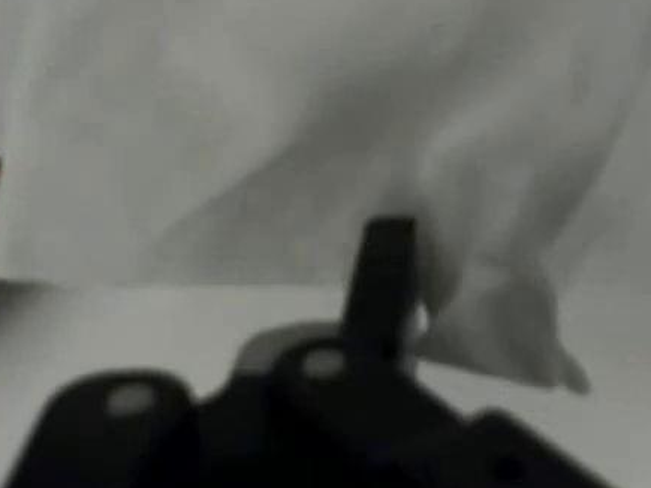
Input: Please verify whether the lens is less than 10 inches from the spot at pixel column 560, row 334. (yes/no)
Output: Yes.
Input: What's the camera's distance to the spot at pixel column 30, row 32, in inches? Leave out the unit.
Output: 6.0
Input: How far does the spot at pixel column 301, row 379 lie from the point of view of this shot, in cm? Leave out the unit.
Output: 11.6
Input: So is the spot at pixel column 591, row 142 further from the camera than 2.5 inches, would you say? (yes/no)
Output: Yes.
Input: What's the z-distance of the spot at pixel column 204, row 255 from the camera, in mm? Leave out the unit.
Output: 162
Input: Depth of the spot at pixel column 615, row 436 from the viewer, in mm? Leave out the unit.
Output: 176
